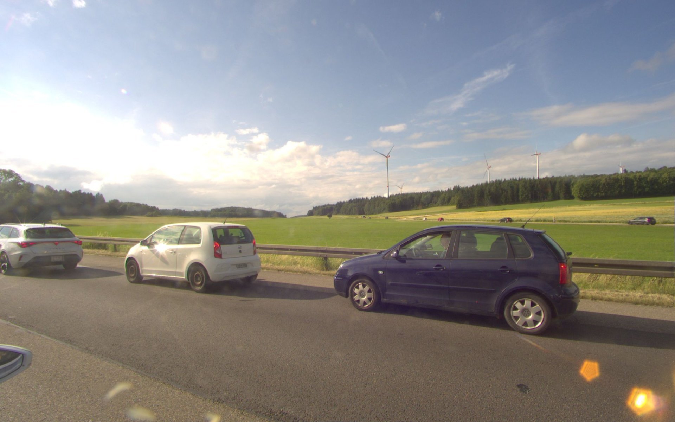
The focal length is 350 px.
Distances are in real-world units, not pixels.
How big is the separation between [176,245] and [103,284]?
7.19 ft

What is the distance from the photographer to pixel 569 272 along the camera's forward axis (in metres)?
4.47

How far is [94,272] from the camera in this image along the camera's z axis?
10.2 m

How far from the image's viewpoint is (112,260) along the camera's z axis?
44.2 ft

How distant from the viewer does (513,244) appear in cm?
493

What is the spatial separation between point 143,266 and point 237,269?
100 inches

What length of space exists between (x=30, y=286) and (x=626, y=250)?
1505 inches

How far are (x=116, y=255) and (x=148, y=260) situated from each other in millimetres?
8830

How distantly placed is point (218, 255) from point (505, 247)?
555cm

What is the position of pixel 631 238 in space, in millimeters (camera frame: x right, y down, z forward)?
(35597, 2490, 41860)

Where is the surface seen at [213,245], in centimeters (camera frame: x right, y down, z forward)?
(-265, 58, 736)

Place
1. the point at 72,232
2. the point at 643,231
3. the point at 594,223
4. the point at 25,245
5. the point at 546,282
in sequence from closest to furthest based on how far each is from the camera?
1. the point at 546,282
2. the point at 25,245
3. the point at 72,232
4. the point at 643,231
5. the point at 594,223

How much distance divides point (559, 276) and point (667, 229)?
70.3m

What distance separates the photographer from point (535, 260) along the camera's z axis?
4601 mm

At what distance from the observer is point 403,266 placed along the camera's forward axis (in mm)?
5410

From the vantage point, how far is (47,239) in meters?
9.96

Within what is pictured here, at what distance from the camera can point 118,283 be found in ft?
27.2

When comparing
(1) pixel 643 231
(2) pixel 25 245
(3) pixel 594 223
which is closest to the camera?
(2) pixel 25 245

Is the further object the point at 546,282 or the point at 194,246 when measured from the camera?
the point at 194,246

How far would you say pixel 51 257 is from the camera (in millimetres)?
10033

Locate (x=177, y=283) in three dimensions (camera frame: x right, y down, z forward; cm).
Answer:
(-390, 155, 839)

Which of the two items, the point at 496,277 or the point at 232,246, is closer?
the point at 496,277

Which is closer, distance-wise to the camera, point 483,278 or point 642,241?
point 483,278
